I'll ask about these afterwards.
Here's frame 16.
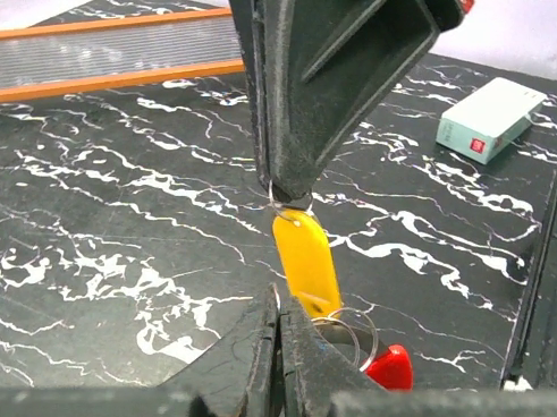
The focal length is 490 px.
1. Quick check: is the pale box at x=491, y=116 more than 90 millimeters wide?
nope
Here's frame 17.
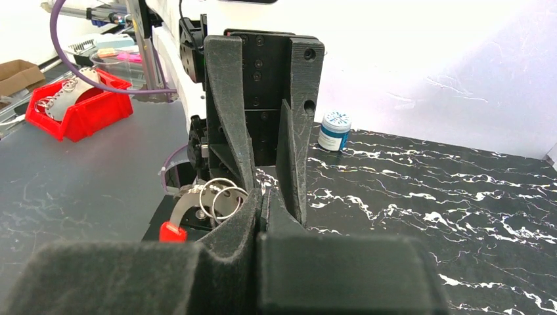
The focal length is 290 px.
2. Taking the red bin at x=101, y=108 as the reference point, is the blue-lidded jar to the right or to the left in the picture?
right
